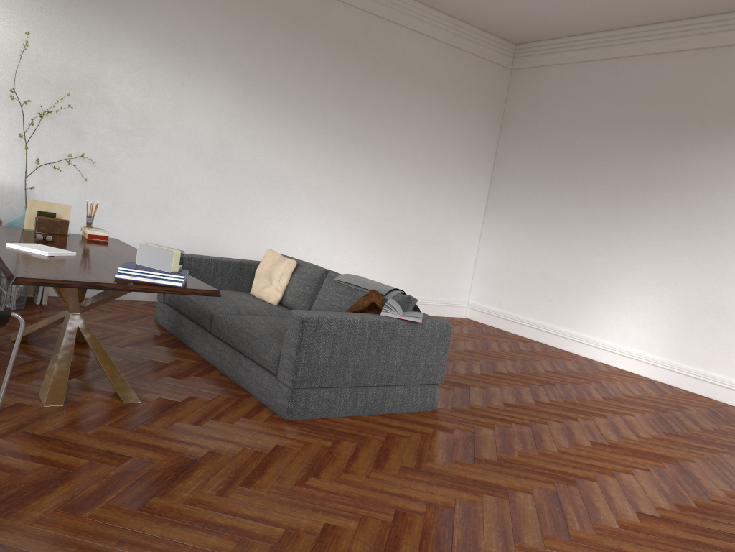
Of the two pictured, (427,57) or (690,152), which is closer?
(690,152)

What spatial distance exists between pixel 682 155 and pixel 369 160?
142 inches

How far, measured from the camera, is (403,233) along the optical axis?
859 centimetres

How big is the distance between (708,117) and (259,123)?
4883 mm

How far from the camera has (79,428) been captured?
10.5 feet

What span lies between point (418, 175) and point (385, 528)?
6390 mm

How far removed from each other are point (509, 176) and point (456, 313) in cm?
211

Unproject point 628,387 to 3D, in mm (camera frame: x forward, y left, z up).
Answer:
(6459, -2648, -992)

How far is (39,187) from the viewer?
19.6ft

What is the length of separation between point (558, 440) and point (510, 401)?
0.83 m

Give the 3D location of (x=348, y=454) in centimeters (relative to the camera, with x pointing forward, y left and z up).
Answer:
(346, 10, -89)

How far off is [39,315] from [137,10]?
3.08m

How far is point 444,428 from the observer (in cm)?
419

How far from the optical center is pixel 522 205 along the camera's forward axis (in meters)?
8.83

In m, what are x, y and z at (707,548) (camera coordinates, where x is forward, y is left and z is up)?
(3.05, -1.63, -1.24)

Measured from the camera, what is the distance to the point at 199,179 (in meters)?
6.85

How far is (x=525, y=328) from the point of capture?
28.3 feet

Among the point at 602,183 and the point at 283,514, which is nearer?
the point at 283,514

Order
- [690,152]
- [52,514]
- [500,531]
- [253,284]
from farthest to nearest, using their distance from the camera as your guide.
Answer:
1. [690,152]
2. [253,284]
3. [500,531]
4. [52,514]

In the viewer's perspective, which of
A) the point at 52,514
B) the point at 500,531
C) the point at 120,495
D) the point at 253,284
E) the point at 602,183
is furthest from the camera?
the point at 602,183

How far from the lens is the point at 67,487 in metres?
2.61

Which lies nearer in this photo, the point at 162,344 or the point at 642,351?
the point at 162,344

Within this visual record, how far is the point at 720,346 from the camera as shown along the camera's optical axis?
21.6ft
